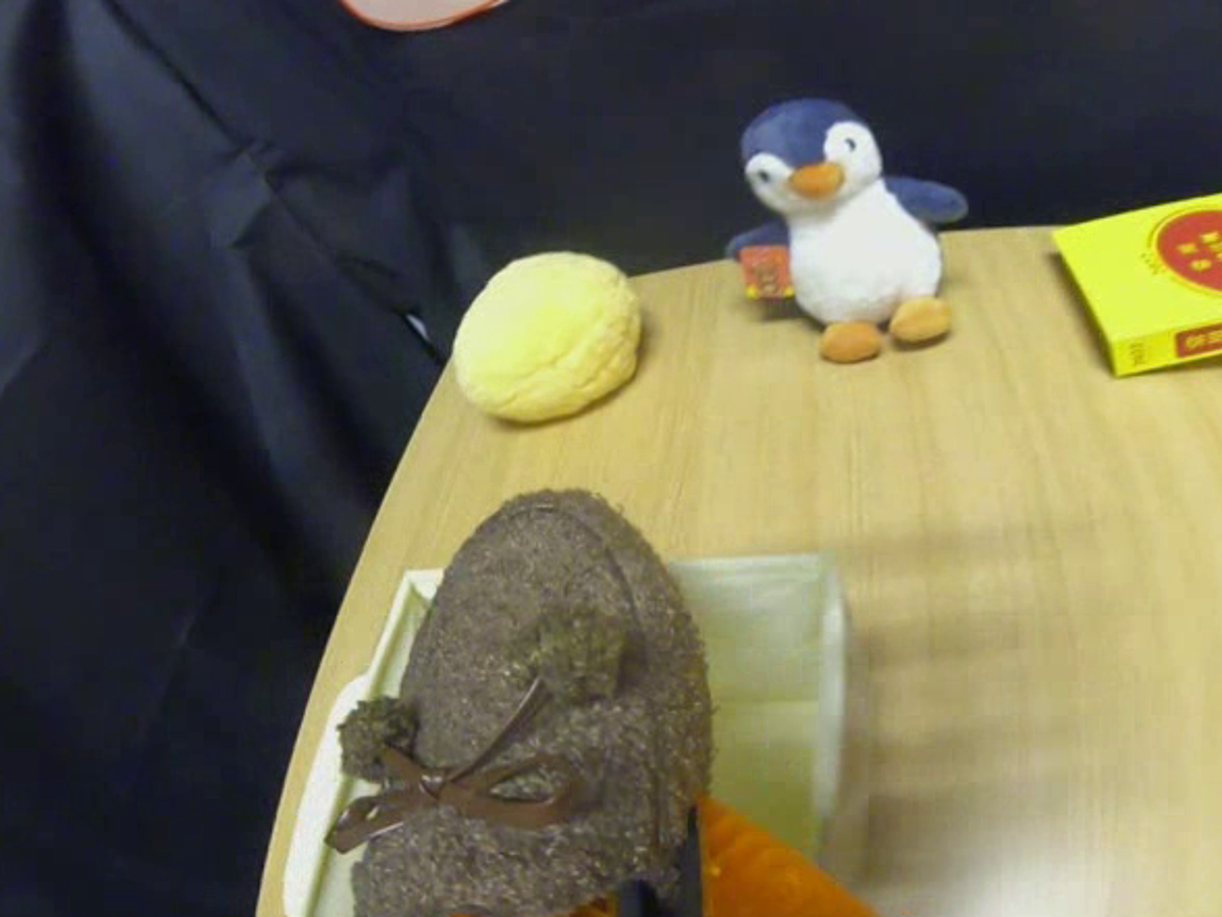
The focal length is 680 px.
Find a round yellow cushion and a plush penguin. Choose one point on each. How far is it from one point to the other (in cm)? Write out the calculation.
Round yellow cushion: at (547, 337), depth: about 49.3 cm
Plush penguin: at (846, 233), depth: about 41.9 cm
Gap in the image plane: about 22.5 cm
Depth gap = 49.3 - 41.9 = 7.4 cm
Total distance = sqrt(gap in the image plane^2 + depth gap^2) = sqrt(22.5^2 + 7.4^2) = 23.7 cm
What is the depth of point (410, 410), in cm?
99.4
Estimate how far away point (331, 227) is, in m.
0.759
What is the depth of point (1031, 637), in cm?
33.0
